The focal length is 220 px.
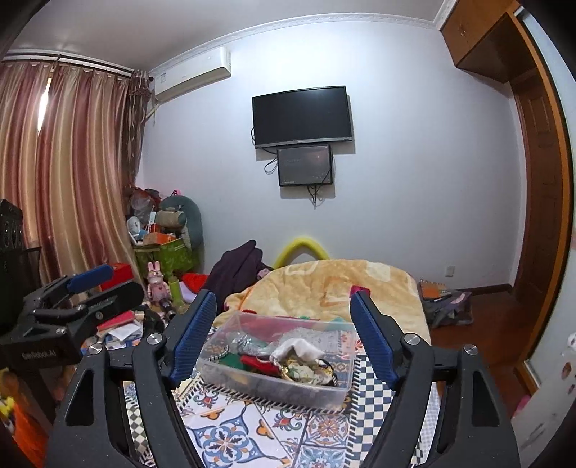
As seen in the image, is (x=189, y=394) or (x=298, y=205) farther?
(x=298, y=205)

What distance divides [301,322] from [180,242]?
161.0 centimetres

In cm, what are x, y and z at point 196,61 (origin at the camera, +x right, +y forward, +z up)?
(-77.1, 144.7, 162.2)

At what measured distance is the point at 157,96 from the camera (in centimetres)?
167.3

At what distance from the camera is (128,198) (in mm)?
1822

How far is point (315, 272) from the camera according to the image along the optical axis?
0.955 m

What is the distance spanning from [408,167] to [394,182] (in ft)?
0.539

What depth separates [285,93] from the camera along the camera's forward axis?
4.684ft

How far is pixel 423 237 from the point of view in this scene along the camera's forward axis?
1.483 m

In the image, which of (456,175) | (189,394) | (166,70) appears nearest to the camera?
(189,394)

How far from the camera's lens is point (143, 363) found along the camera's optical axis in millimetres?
61

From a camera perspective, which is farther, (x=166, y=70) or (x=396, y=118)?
(x=166, y=70)

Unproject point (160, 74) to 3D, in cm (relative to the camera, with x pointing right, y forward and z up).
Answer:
(-124.7, 156.9, 169.2)

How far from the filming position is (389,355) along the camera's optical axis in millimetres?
70

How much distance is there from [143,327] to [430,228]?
1.930 metres

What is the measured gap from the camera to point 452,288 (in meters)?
1.498

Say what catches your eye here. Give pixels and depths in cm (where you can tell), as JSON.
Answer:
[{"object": "yellow blanket", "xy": [334, 284], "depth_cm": 88.2}, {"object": "clear plastic bin", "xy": [277, 385]}]

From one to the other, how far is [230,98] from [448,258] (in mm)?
2285
